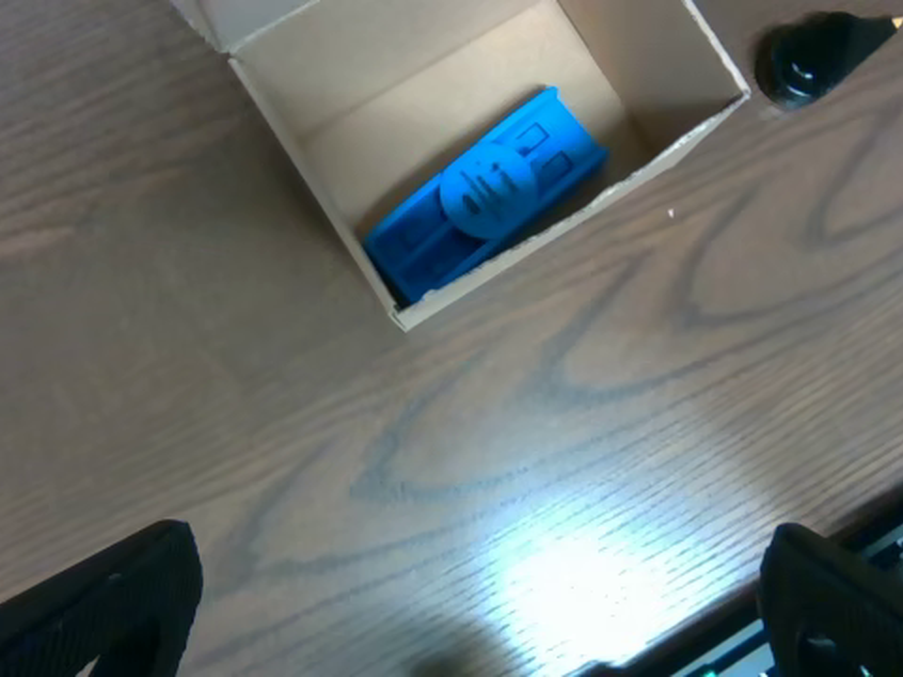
<question>Distance the end effector must still advance to draw level with the box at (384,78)? In millimeters, please. Just the number.</question>
<answer>324</answer>
<question>How much left-right adjustment before the fingers are lined up with the box? In millimeters, please. Just the number. Use signs: + is left.</question>
<answer>54</answer>
<question>Would the jaws have to travel up or down in the wrist-cam image to be aimed directly at the box?</question>
<answer>up</answer>
